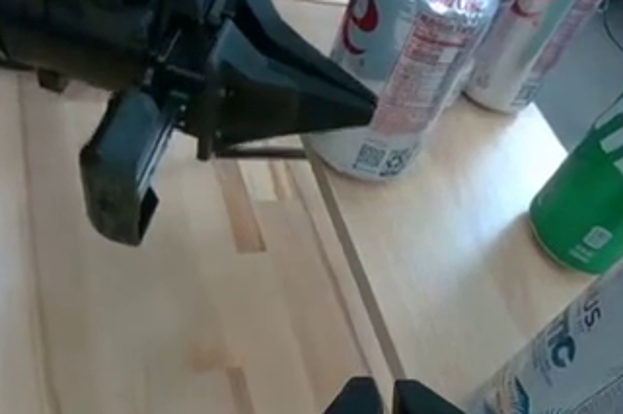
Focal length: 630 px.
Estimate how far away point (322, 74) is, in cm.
27.7
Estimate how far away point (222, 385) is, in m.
0.417
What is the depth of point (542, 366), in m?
0.232
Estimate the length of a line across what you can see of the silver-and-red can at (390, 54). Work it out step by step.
True span ≈ 6.0 cm
Edge pixels: (337, 35), (455, 78)
Apparent span = √((455 - 337)² + (78 - 35)²) = 126 px
